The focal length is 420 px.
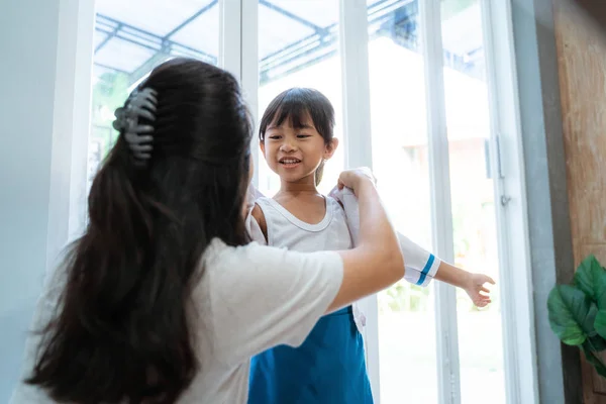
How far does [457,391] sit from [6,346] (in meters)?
1.62

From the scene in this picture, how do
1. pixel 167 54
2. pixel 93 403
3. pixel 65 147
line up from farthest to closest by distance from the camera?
pixel 167 54
pixel 65 147
pixel 93 403

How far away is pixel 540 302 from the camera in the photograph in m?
1.90

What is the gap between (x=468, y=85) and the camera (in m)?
2.10

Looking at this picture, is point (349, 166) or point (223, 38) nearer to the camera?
point (223, 38)

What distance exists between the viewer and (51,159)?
856mm

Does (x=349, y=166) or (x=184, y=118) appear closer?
(x=184, y=118)

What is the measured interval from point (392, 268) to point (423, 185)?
1.20 m

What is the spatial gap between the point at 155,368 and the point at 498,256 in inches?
73.4

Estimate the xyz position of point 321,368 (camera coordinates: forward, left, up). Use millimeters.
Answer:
(886, -39, -347)

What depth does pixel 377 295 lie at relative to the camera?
4.94 ft

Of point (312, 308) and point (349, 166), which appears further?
point (349, 166)

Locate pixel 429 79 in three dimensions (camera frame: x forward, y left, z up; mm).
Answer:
(1843, -551, 534)

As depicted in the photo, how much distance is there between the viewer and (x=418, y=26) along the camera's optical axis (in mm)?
1875

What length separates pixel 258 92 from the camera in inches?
50.1

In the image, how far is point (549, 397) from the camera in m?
1.86

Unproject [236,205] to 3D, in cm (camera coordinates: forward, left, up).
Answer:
(67, 10, -1)

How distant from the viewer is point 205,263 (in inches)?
23.2

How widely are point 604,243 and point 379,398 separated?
1315mm

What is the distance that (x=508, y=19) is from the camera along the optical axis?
2086 mm

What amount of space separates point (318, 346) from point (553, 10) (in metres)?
2.06

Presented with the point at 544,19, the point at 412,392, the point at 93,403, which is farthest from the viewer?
the point at 544,19

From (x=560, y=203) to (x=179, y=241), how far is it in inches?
75.2
